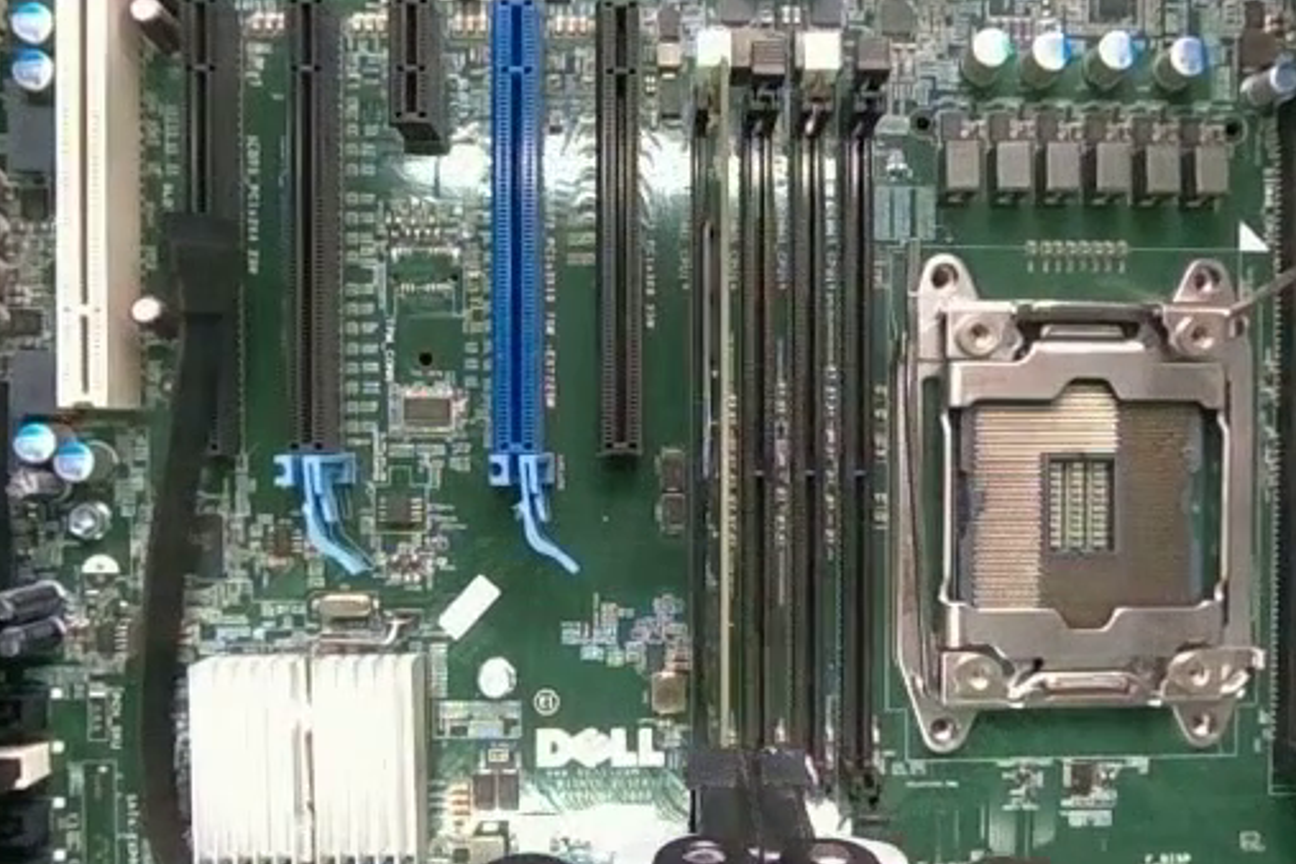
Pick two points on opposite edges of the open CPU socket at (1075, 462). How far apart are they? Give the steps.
Actual span ≈ 8.4 cm
Opposite edges: (1072, 302), (1080, 706)
Apparent span = √((1080 - 1072)² + (706 - 302)²) = 404 px
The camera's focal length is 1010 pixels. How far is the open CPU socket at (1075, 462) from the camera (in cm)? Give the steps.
Distance from the camera = focal length · actual span / apparent span = 1010 · 8.4 / 404 = 21.0 cm
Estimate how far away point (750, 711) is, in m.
0.207
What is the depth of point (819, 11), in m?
0.210
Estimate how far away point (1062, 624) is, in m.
0.207
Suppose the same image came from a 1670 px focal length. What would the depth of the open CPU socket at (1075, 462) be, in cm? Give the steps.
Distance from the camera = focal length · actual span / apparent span = 1670 · 8.4 / 404 = 34.7 cm
